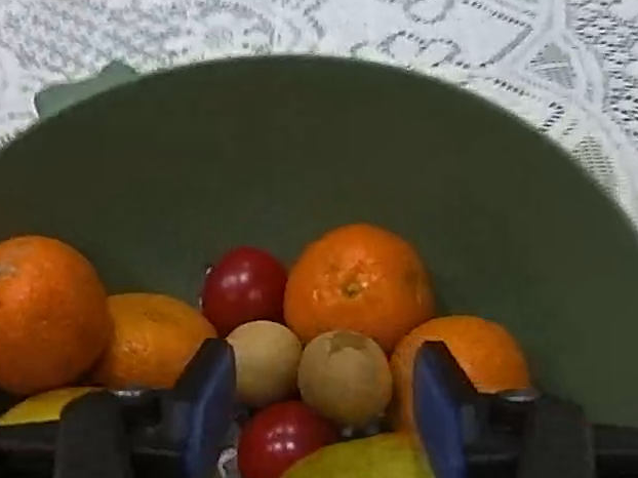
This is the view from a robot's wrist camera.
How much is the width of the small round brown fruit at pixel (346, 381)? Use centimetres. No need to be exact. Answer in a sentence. The estimated width of the small round brown fruit at pixel (346, 381) is 3 cm.
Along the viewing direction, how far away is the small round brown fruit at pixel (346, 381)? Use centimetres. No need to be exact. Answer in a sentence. From the viewpoint of this photo, the small round brown fruit at pixel (346, 381) is 20 cm away.
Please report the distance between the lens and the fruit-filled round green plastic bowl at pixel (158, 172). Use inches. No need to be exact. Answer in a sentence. The fruit-filled round green plastic bowl at pixel (158, 172) is at a depth of 9 in.
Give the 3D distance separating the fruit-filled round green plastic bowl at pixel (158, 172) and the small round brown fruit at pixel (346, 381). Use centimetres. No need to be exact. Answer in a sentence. The 3D distance between the fruit-filled round green plastic bowl at pixel (158, 172) and the small round brown fruit at pixel (346, 381) comes to 9 cm.
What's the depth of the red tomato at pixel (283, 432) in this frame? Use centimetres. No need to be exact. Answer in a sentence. The estimated depth of the red tomato at pixel (283, 432) from the camera is 21 cm.
